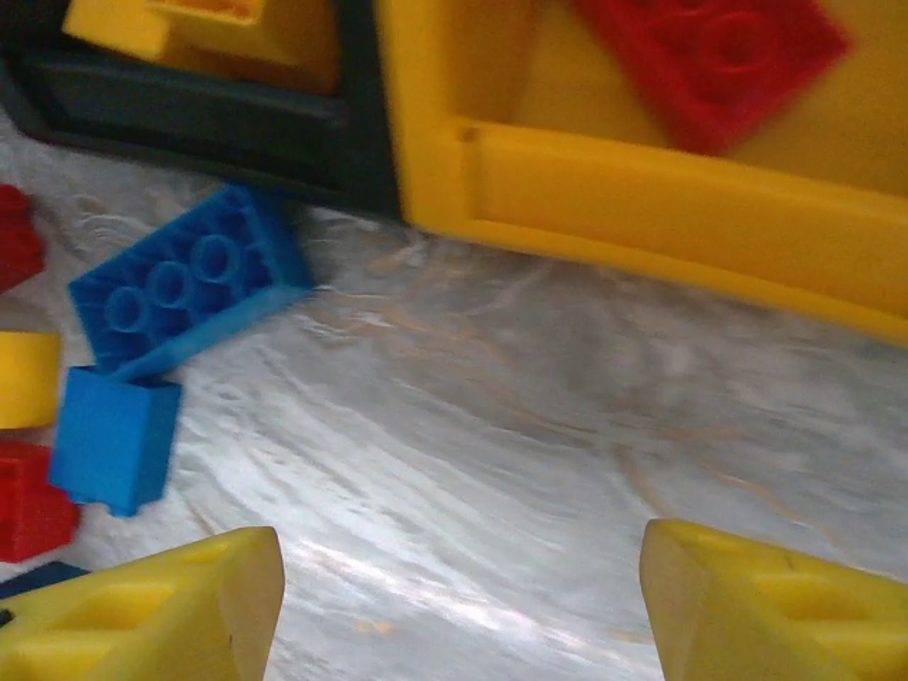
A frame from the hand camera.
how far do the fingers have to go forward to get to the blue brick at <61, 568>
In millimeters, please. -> 67 mm
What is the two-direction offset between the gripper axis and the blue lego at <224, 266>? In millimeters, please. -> 65 mm left, 25 mm up
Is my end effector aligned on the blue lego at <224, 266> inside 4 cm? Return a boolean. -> false
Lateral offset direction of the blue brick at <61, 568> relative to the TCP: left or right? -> left
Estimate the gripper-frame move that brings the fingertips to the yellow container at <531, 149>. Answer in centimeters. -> 1.3 cm right, 6.0 cm up, 4.0 cm forward
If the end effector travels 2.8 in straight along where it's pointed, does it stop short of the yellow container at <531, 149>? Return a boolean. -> false
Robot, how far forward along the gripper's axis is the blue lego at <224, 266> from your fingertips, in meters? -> 0.079 m
